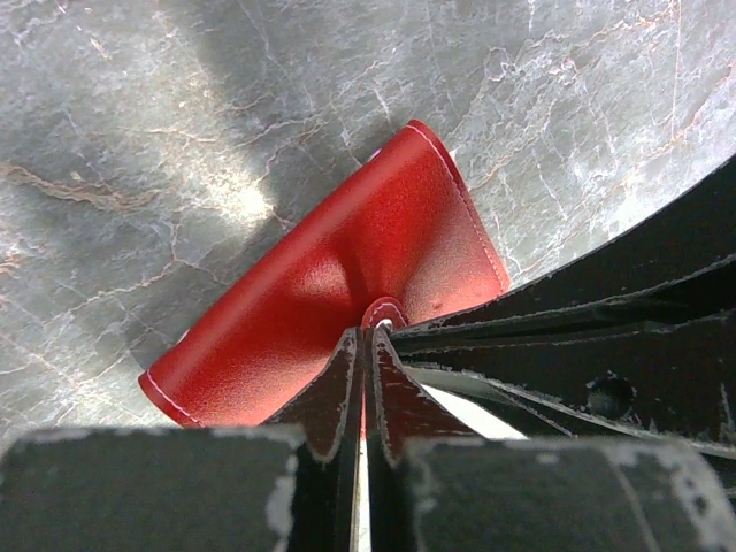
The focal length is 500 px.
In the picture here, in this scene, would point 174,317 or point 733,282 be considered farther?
point 174,317

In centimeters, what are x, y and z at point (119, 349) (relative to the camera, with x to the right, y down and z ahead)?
(-6.5, 1.9, 13.1)

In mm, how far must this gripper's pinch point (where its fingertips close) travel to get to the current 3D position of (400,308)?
19

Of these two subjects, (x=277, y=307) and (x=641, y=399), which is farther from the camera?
(x=277, y=307)

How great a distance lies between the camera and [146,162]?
0.12 m

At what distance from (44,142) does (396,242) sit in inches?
3.63

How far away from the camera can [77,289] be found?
12.0cm

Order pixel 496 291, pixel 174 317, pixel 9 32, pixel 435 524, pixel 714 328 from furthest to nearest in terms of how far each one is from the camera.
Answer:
pixel 496 291 → pixel 174 317 → pixel 9 32 → pixel 714 328 → pixel 435 524

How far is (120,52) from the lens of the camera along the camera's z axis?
107 mm

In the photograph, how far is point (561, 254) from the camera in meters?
0.22

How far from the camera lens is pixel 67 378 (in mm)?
126

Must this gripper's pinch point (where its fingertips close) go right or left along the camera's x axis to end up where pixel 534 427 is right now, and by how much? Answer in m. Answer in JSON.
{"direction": "right", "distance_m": 0.047}

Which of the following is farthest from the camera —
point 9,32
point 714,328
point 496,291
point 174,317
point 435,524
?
point 496,291

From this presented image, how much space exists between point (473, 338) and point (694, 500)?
0.10m

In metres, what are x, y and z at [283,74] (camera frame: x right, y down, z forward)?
(-0.022, -0.051, 0.127)

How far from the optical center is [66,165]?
0.358 feet

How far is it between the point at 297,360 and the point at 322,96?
76 millimetres

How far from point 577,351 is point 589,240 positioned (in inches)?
5.68

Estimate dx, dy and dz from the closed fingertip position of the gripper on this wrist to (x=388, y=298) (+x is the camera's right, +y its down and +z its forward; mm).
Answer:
(7, -12, 8)

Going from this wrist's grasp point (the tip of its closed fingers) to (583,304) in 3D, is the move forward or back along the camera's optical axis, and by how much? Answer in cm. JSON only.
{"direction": "back", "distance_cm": 4.7}

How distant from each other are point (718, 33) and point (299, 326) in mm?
228

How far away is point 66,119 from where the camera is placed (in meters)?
0.11

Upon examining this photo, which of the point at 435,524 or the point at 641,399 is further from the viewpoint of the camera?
the point at 641,399

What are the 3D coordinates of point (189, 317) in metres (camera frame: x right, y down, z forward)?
(-0.050, 0.012, 0.138)

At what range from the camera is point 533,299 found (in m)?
0.12

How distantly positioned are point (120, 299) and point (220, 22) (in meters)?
0.07

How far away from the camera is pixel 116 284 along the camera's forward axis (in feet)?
0.41
